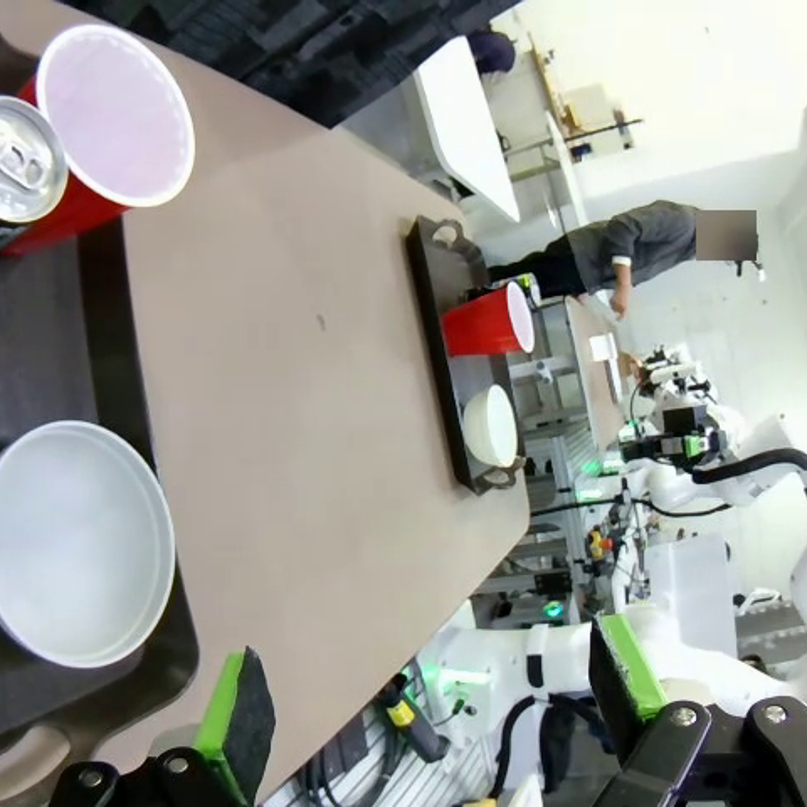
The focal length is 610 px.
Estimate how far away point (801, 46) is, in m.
2.649
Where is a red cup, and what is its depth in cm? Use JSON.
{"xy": [488, 327], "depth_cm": 81.4}
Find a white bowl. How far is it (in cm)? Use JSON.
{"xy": [73, 542], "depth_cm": 29.5}
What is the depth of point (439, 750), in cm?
87.0
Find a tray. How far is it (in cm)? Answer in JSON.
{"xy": [27, 345], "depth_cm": 29.8}
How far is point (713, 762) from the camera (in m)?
0.082
